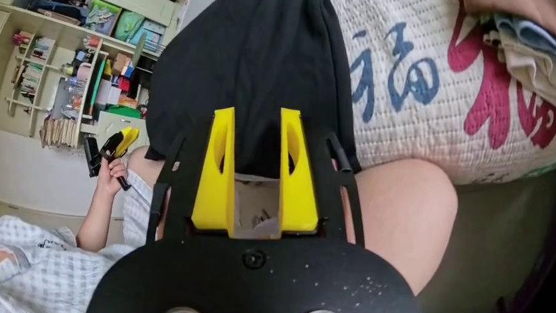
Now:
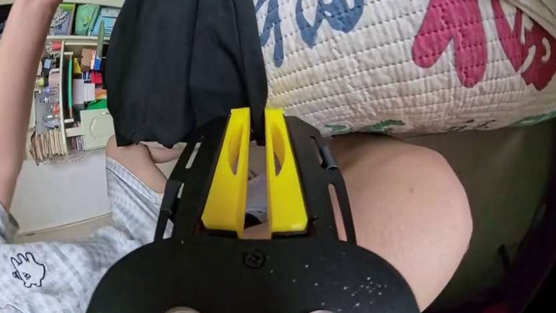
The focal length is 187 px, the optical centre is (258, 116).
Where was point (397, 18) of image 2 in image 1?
[458, 100]
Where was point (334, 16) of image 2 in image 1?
[417, 91]
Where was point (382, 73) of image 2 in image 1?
[442, 137]
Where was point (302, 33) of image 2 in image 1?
[392, 99]
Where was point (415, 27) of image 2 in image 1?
[468, 107]
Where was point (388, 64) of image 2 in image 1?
[448, 131]
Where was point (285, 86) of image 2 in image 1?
[367, 138]
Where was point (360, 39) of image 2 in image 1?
[433, 111]
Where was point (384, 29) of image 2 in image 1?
[450, 106]
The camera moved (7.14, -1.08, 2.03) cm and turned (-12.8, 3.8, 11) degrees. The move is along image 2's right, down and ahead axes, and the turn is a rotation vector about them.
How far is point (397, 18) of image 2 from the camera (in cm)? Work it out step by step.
Same point in image 1: (458, 100)
Lens distortion: too large to triangulate
Depth by eye ~ 8.3 cm
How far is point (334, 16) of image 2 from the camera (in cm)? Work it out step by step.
Same point in image 1: (417, 91)
Lens distortion: too large to triangulate
Depth by eye ~ 10.4 cm
